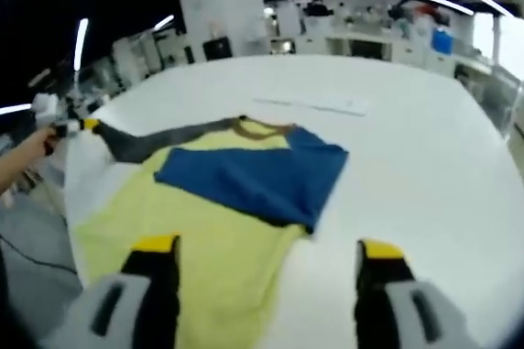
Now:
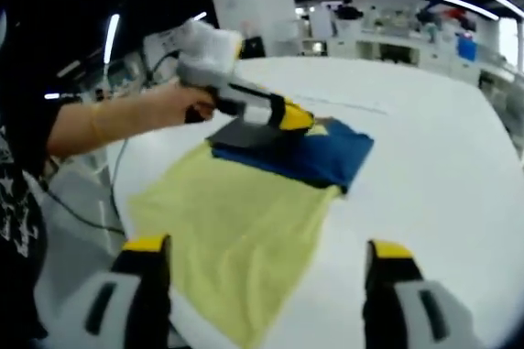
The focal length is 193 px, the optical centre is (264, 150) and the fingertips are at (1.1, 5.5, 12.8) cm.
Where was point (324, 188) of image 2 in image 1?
[284, 224]
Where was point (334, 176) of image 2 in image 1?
[297, 209]
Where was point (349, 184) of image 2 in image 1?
[316, 218]
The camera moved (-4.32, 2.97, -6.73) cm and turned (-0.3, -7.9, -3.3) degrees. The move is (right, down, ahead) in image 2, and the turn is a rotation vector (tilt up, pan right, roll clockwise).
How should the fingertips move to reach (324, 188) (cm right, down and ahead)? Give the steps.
Match in image 1: (284, 224)
Lens distortion: small
Corrected for the turn = (284, 224) rotated by (0.3, 7.9, 3.3) degrees = (307, 226)
Parallax in y = 226 − 188 = 38 px
Pixels from centre = 226 − 150 = 76 px
Depth = (focal length × move down − pixels from centre × move ahead) ÷ parallax = (193 × 2.97 − 76 × (-6.73)) ÷ 38 = (573.21 − (-511.48)) ÷ 38 = 1084.69 ÷ 38 = 28.5 cm
Right of the camera ≈ 9.3 cm
Down from the camera ≈ 5.9 cm
Offset = (right, down, depth) − fingertips = (9.3, 5.9, 28.5) − (1.1, 5.5, 12.8) = (8.2, 0.4, 15.7) cm
Is that point where the fingertips would close? no
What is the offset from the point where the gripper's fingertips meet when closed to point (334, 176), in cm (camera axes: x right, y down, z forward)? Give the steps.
Match in image 1: (297, 209)
Lens distortion: small
Corrected for the turn = (297, 209) rotated by (0.3, 7.9, 3.3) degrees = (322, 212)
Parallax in y = 212 − 176 = 36 px
Pixels from centre = 212 − 150 = 62 px
Depth = (focal length × move down − pixels from centre × move ahead) ÷ parallax = (193 × 2.97 − 62 × (-6.73)) ÷ 36 = (573.21 − (-417.26)) ÷ 36 = 990.47 ÷ 36 = 27.5 cm
Right of the camera ≈ 10.6 cm
Down from the camera ≈ 4.0 cm
Offset = (right, down, depth) − fingertips = (10.6, 4.0, 27.5) − (1.1, 5.5, 12.8) = (9.5, -1.5, 14.7) cm
Is that point where the fingertips would close? no
